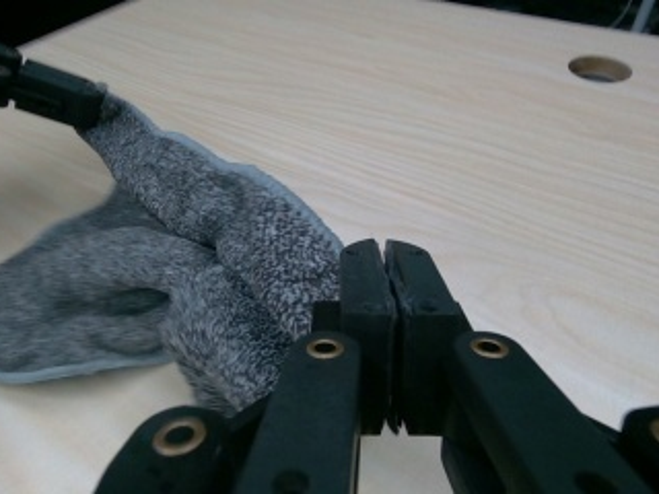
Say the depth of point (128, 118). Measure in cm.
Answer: About 26.5 cm.
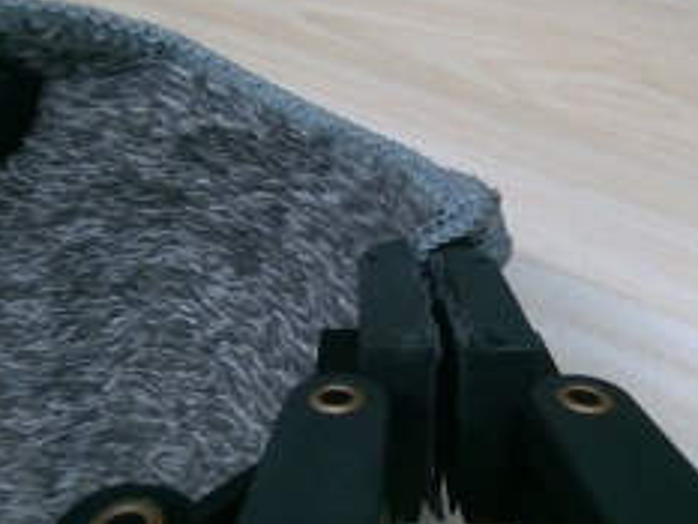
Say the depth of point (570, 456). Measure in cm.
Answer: About 6.0 cm.
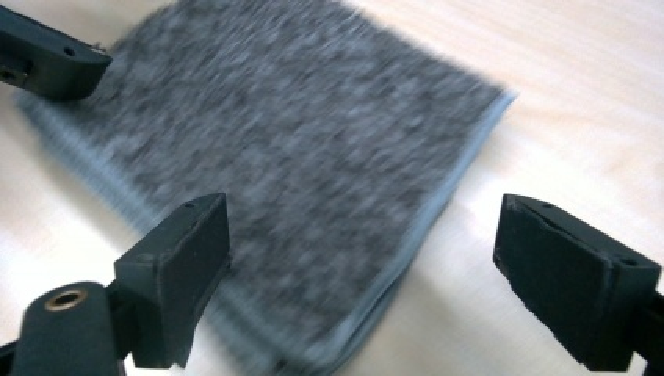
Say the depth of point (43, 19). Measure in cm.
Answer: About 18.3 cm.
